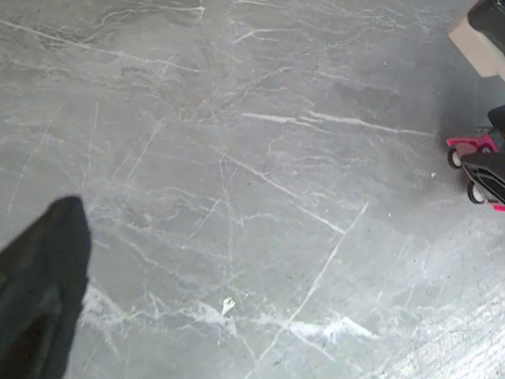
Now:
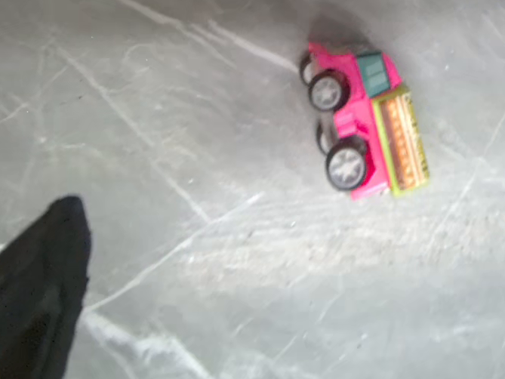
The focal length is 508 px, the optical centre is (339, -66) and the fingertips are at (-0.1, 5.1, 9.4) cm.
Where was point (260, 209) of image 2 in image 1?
[369, 213]
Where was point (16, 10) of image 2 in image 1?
[199, 144]
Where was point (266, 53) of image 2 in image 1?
[345, 119]
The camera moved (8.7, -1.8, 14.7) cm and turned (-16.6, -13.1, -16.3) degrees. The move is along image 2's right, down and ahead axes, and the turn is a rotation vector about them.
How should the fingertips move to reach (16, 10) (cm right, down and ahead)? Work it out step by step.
Same point in image 1: (199, 144)
Lens distortion: small
With the camera's turn undone = (199, 144) rotated by (16.6, 13.1, 16.3) degrees = (295, -44)
Parallax in x = 295 - 16 = 279 px
Pixels from centre = 295 - 339 = -44 px
Depth = (focal length × move right - pixels from centre × move ahead) / parallax = (508 × 8.7 - (-44) × 14.7) / 279 = (4419.6 - (-646.8)) / 279 = 5066.4 / 279 = 18.2 cm
Right of the camera = (x - centre x) × depth / focal length = (16 - 339) × 18.2 / 508 = -11.6 cm
Down from the camera = (y - centre y) × depth / focal length = (10 - (-66)) × 18.2 / 508 = 2.7 cm
From the fingertips = (right, down, depth) - fingertips = (-11.6, 2.7, 18.2) - (-0.1, 5.1, 9.4) = (-11.5, -2.4, 8.8) cm
If I closed now, would that point be between the fingertips? no
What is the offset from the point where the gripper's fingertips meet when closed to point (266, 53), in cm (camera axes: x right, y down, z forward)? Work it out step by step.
Same point in image 1: (345, 119)
Lens distortion: small
With the camera's turn undone = (345, 119) rotated by (16.6, 13.1, 16.3) degrees = (428, -22)
Parallax in x = 428 - 266 = 162 px
Pixels from centre = 428 - 339 = 89 px
Depth = (focal length × move right - pixels from centre × move ahead) / parallax = (508 × 8.7 - 89 × 14.7) / 162 = (4419.6 - 1308.3) / 162 = 3111.3 / 162 = 19.2 cm
Right of the camera ≈ -2.7 cm
Down from the camera ≈ 4.2 cm
From the fingertips = (right, down, depth) - fingertips = (-2.7, 4.2, 19.2) - (-0.1, 5.1, 9.4) = (-2.6, -0.9, 9.8) cm
If I closed now, would that point be between the fingertips? no
